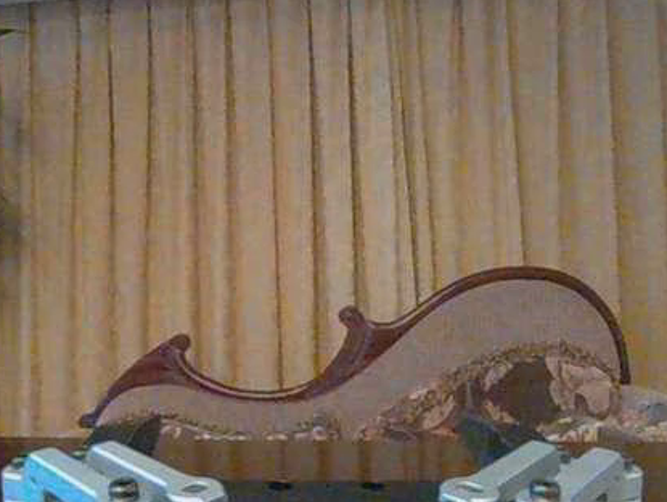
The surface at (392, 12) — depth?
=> 2.61 m.
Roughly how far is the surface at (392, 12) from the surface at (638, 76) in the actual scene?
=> 0.98 m.
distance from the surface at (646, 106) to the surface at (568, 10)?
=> 0.49 m.
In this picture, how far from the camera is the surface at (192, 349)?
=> 2.52 m.
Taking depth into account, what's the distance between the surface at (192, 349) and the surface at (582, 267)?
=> 1.56 m.
